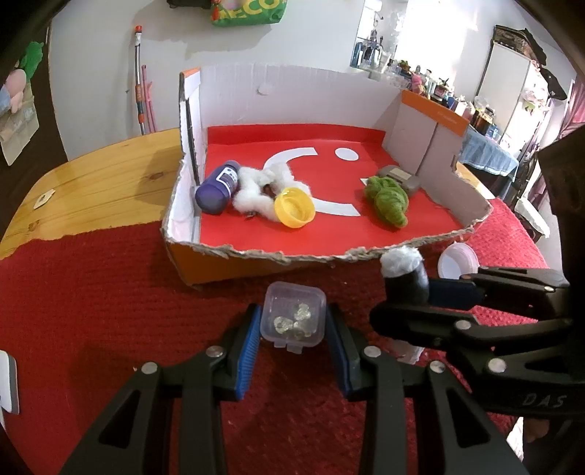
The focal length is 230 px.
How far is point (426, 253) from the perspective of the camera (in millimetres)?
178

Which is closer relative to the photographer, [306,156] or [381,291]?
[381,291]

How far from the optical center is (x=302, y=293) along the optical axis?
12.3 cm

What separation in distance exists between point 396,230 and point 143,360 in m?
0.216

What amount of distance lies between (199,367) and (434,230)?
8.59 inches

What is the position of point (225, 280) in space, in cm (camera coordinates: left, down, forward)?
(4.5, 1.8, 14.1)

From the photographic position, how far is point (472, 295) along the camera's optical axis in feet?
0.320

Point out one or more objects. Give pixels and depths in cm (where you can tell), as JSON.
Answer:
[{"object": "yellow cap", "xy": [294, 207], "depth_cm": 16.4}, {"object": "small clear plastic container", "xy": [294, 316]}, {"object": "purple bottle", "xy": [218, 186], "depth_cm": 15.5}, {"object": "red cloth", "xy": [91, 292]}, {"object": "cardboard box", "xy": [293, 82], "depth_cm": 21.6}]

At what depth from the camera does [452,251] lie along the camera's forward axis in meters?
0.161

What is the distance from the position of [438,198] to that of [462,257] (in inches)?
4.14

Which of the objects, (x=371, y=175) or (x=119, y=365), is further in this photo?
(x=371, y=175)

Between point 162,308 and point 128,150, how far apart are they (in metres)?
0.299

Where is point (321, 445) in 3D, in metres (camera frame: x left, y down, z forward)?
(-0.015, 0.102, 0.086)

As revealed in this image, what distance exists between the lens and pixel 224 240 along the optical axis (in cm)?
15.5

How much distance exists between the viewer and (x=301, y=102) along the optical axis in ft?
0.780

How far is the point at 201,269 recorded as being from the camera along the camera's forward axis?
11.6 centimetres

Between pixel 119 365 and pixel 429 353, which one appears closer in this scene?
pixel 119 365

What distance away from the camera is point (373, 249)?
0.375 ft
